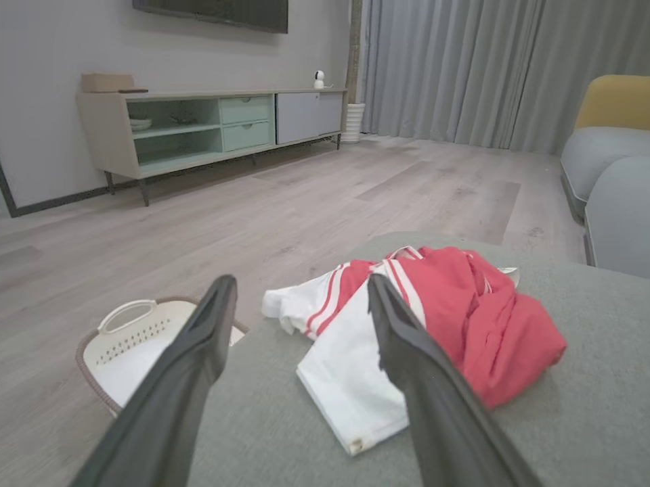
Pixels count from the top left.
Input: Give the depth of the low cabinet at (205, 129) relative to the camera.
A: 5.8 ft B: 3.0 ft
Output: A
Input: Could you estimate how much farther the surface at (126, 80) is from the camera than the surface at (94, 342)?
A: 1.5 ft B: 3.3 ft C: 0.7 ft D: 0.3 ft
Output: B
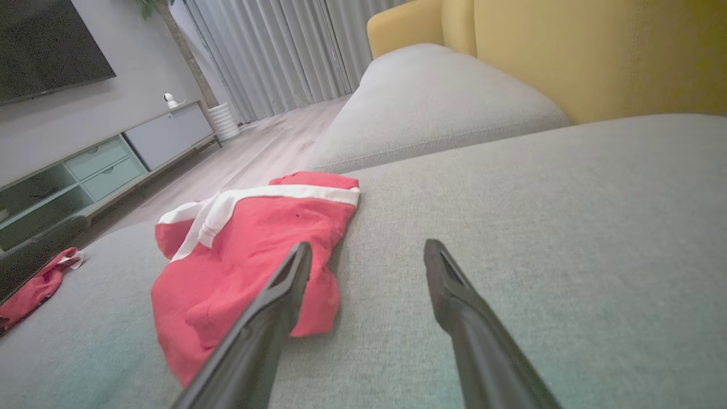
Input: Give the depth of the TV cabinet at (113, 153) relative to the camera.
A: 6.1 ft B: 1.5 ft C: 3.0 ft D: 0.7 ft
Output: A
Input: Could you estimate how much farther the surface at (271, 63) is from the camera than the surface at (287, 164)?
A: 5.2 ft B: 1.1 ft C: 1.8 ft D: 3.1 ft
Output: A
